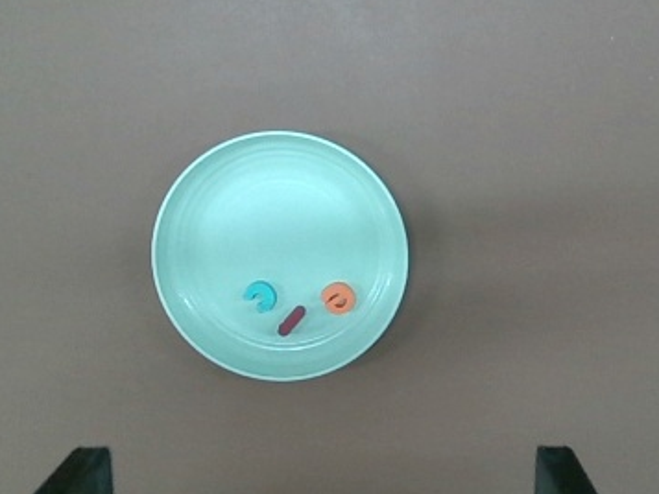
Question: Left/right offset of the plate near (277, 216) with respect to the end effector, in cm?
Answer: Left 6.4 centimeters.

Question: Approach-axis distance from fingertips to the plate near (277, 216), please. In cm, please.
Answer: About 40.6 centimeters.

